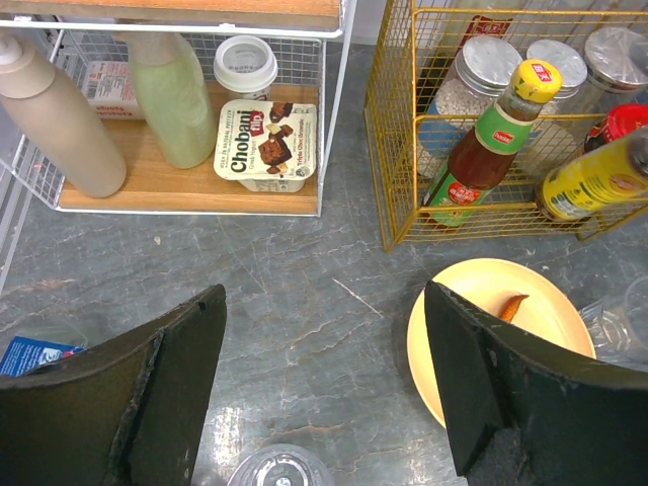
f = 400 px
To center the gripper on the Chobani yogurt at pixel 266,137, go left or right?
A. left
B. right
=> A
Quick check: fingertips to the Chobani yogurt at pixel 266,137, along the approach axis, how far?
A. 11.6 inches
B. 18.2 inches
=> A
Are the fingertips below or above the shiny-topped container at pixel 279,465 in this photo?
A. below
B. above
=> B
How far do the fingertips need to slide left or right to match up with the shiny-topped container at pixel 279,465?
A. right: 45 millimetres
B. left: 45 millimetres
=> B
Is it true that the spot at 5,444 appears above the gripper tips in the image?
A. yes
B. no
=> B
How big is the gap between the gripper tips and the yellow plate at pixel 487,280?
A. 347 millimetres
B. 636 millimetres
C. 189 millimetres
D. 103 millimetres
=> A
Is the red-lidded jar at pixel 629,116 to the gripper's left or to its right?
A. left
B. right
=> B
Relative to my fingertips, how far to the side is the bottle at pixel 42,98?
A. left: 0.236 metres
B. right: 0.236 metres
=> A
